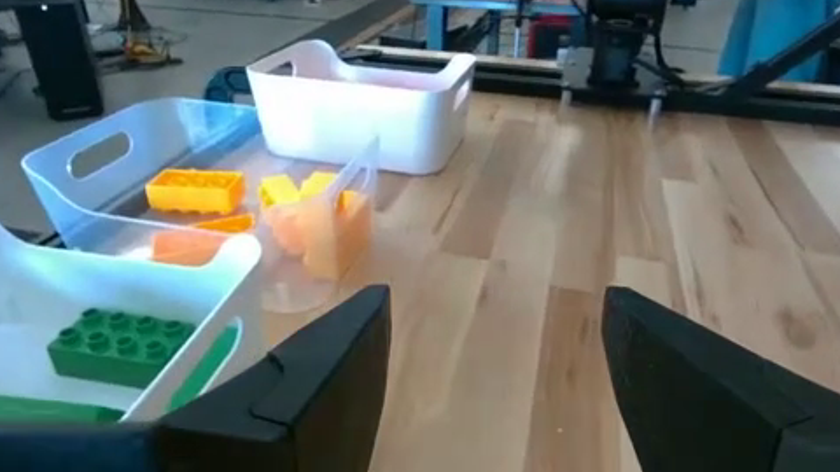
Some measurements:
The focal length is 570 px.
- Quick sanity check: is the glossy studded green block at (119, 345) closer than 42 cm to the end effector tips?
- yes
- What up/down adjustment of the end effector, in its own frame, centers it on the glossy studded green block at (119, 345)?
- down by 10.5 cm
